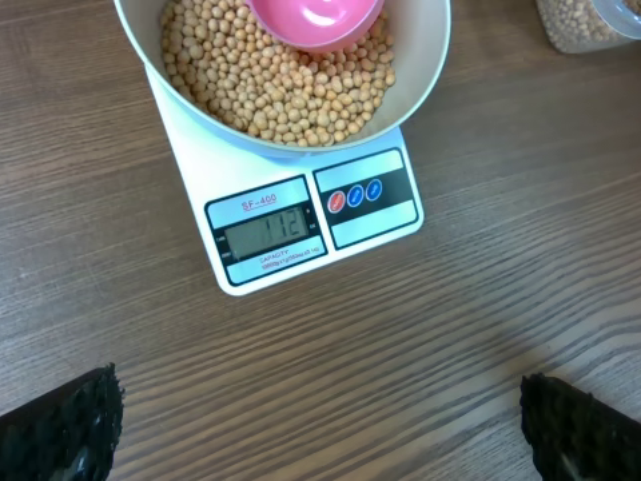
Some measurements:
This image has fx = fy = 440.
To be level with the pink scoop, the gripper must still advance 20.9 cm.
Seen from the hand camera, aiming at the white bowl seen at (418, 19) calls for a shift up.
Projected onto the approach axis, the distance from the fingertips to the white bowl comes to 20.8 cm.
Ignoring sideways offset, the display is ahead of the fingertips along the tool axis by 18.5 cm.
